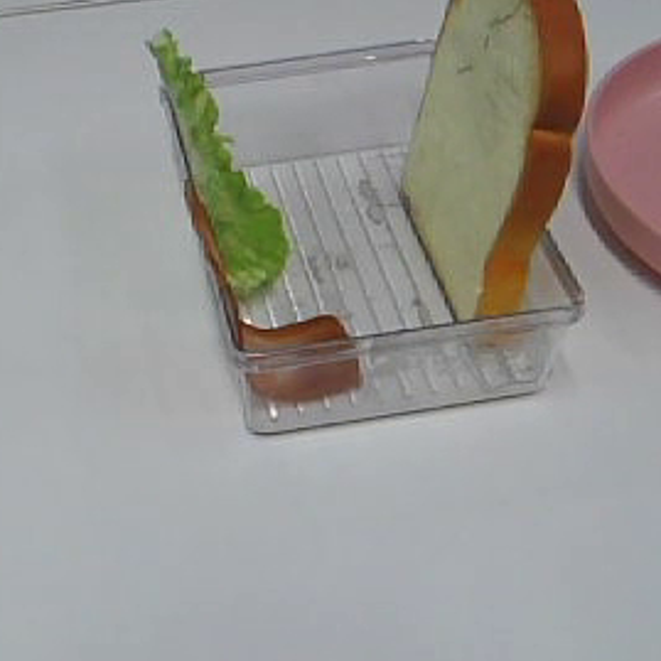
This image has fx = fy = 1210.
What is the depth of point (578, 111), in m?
0.430
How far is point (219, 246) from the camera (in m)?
0.519
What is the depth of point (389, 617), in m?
0.419
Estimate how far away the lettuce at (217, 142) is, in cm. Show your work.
Actual size ~ 10.3 cm
Opposite edges: (187, 58), (268, 282)
Size in pixels = sqrt((268 - 187)**2 + (282 - 58)**2) = 238 px
Depth = focal length * actual size / size in pixels = 1210 * 10.3 / 238 = 52.4 cm
